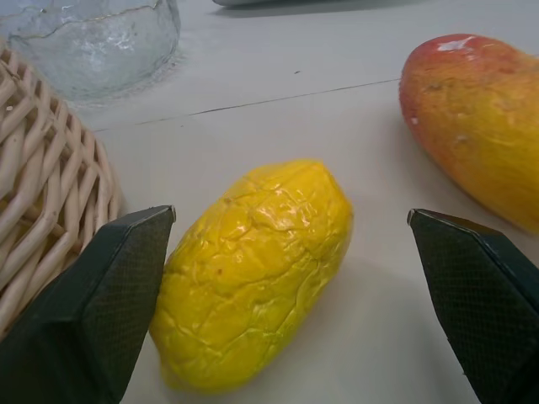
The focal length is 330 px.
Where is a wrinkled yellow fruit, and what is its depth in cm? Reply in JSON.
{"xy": [257, 270], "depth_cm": 8.3}
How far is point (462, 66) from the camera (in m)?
0.126
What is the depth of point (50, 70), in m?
0.220
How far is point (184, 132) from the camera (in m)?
0.205
